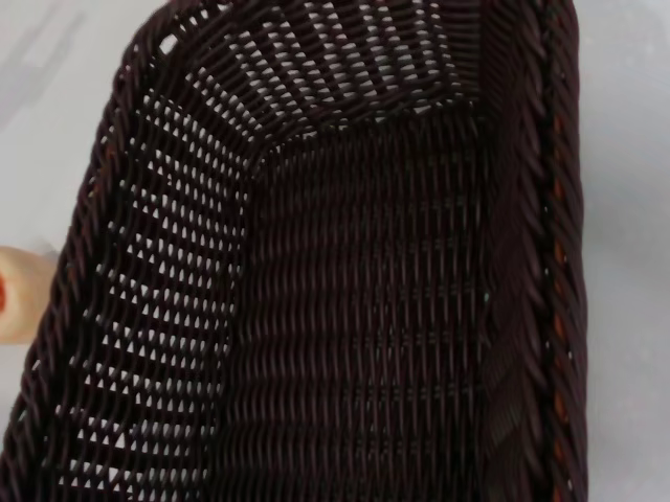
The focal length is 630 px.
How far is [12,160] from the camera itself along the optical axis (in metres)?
0.490

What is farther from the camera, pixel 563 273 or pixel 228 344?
pixel 228 344

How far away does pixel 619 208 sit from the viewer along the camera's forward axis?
266mm

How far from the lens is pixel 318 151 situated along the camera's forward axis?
346mm

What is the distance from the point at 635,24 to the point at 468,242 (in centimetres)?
12.8

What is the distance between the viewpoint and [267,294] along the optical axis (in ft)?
1.061

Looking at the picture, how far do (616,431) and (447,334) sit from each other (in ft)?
0.241

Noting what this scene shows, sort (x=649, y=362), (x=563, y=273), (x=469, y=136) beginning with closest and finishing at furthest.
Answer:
(x=563, y=273)
(x=649, y=362)
(x=469, y=136)

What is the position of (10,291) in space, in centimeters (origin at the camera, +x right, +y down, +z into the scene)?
(-19.1, 2.2, 36.9)

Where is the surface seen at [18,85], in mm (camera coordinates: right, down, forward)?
(-269, -139, 532)

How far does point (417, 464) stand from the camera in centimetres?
25.4

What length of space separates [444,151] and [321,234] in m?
0.074

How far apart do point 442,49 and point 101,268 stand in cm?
17.9

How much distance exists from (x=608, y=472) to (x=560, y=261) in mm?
100

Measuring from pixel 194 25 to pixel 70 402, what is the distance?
0.574 ft

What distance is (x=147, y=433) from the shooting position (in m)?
0.282

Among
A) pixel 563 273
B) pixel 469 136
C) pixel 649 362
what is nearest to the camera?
pixel 563 273

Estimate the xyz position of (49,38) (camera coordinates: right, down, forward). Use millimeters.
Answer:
(-246, -181, 539)

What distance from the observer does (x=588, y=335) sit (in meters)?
0.252

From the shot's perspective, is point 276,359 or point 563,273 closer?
point 563,273

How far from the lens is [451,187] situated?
300mm

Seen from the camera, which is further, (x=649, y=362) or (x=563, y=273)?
(x=649, y=362)

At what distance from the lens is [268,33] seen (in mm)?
299
